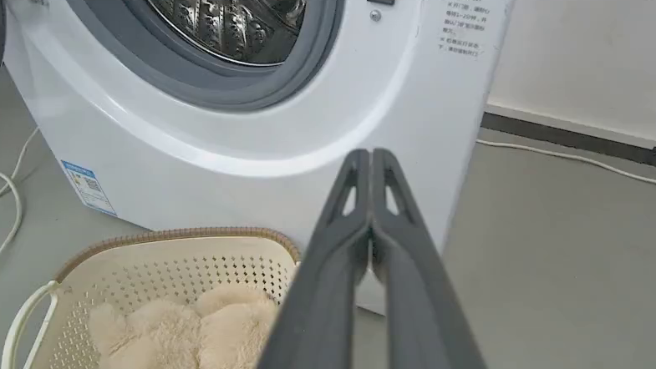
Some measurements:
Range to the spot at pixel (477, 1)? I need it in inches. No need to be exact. 11 in
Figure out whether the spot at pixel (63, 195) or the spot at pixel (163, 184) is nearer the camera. The spot at pixel (163, 184)
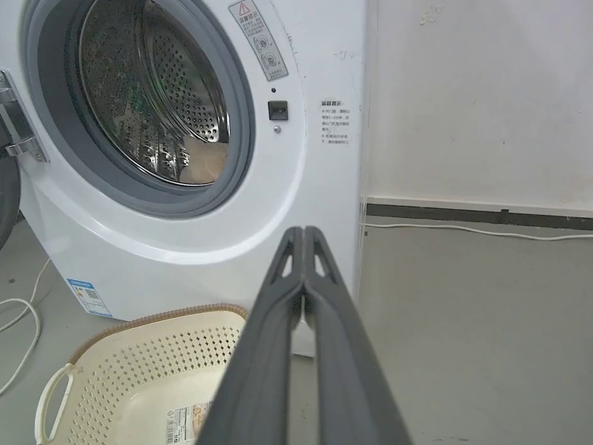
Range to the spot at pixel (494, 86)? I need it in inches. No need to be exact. 29 in
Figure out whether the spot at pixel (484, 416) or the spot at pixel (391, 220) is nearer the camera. The spot at pixel (484, 416)
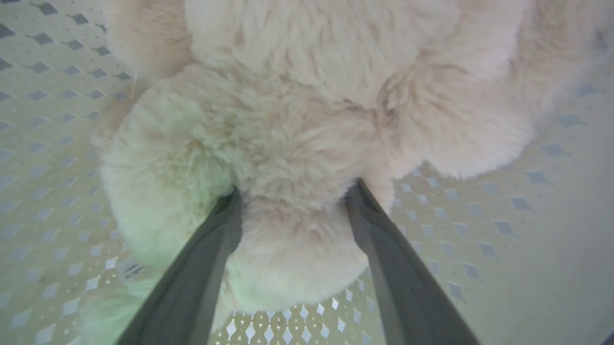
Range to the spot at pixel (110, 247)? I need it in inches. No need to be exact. 6 in
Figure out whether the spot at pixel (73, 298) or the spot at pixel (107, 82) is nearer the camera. The spot at pixel (73, 298)
